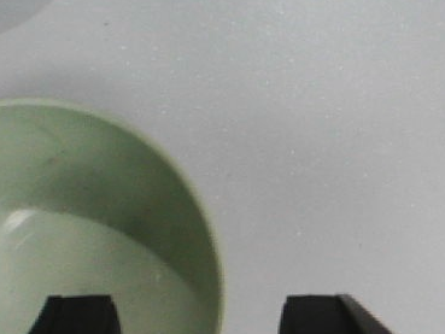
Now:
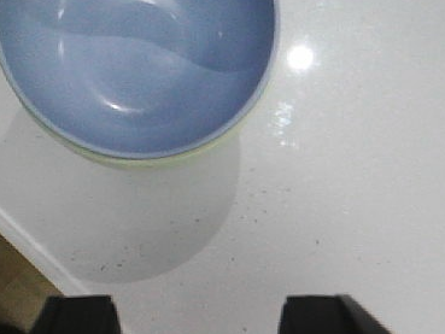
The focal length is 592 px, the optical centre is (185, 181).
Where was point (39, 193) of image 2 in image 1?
out of view
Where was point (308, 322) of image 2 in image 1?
on the gripper
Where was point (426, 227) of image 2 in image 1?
out of view
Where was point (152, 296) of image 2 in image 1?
out of view
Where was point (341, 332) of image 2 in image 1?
on the gripper
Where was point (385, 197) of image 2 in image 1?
out of view
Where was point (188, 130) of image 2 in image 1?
out of view
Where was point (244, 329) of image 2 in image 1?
out of view
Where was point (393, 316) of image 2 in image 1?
out of view
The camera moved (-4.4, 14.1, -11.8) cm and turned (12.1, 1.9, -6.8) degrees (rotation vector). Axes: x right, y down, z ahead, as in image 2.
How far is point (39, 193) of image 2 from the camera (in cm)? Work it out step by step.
Same point in image 1: out of view, so can't triangulate
Depth ≈ 32.9 cm
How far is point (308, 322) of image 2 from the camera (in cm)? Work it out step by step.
Same point in image 1: it moves with the camera, so can't triangulate
Depth ≈ 10.2 cm
